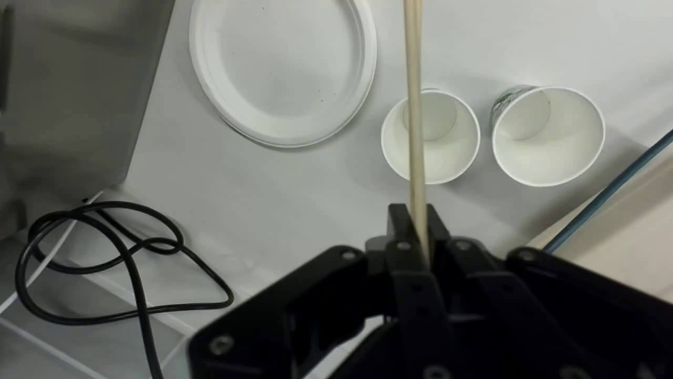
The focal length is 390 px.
Work out how far the tabletop at x=294, y=195 is from the camera's viewpoint. In cm, please.
=> roughly 53.4 cm
What's the z-distance of the paper cup at x=452, y=153 from the camera (cm)?
=> roughly 40.5 cm
how about the spot at pixel x=318, y=187, is it farther than 39 cm from the camera
Write 1 for yes and 0 for no.
=> 1
How far away from the viewer does the spot at pixel x=646, y=286 sit (cm)?
=> roughly 40.3 cm
Identify the one closer to the camera: the spot at pixel x=379, y=60 or the spot at pixel x=448, y=329.
=> the spot at pixel x=448, y=329
What's the length of the vector from the tabletop at x=294, y=195 to the paper cup at x=452, y=153 (cm)?
=> roughly 22.7 cm
